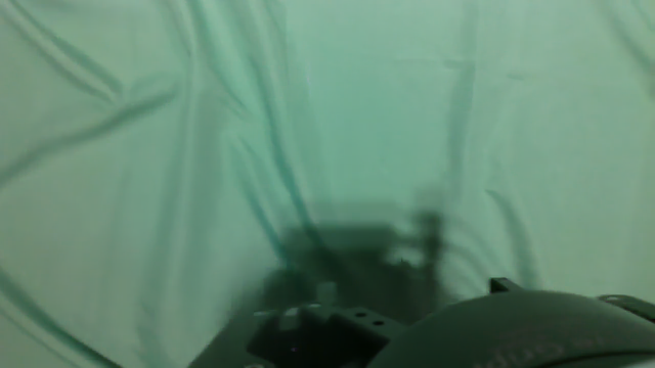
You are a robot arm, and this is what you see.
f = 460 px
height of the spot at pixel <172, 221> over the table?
0 millimeters
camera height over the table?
414 millimeters
